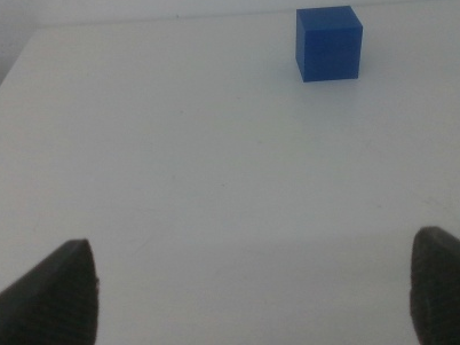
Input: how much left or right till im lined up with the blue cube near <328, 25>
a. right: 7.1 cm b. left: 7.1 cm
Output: a. right: 7.1 cm
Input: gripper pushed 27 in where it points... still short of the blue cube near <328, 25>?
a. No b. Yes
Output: a. No
